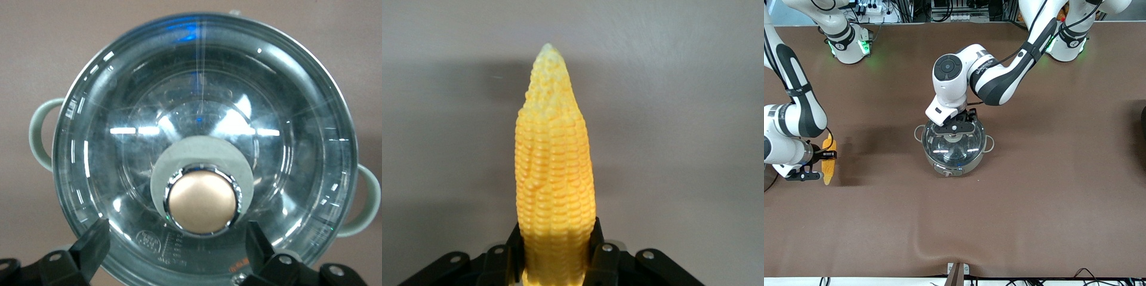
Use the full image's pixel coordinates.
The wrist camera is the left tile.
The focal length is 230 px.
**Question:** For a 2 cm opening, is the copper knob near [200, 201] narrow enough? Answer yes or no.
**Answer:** no

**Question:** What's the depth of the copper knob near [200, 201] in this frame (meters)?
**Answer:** 0.127

